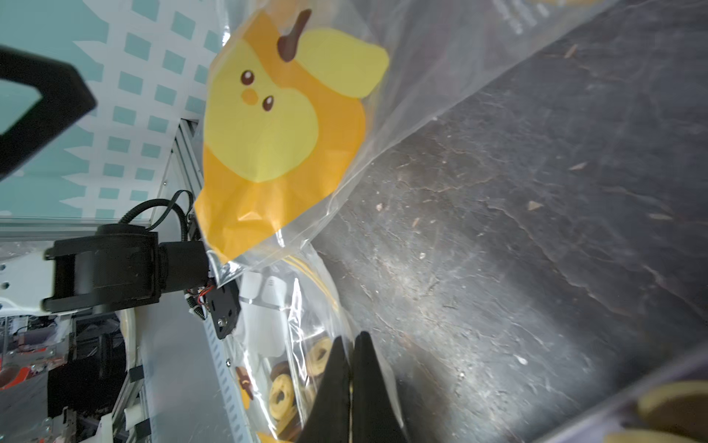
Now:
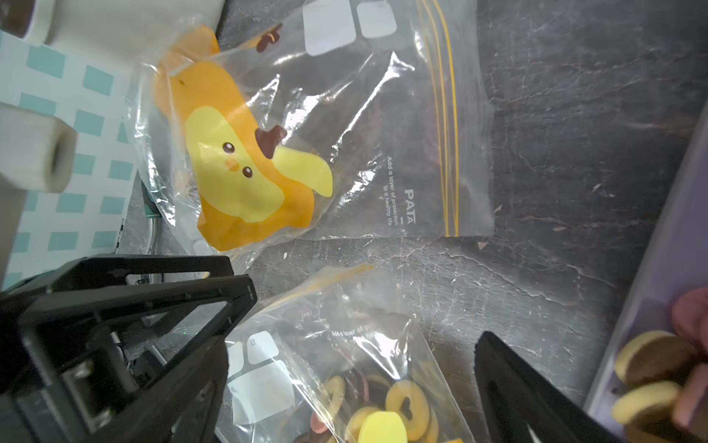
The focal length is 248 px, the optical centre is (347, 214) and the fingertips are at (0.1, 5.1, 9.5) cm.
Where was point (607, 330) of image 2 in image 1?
[653, 361]
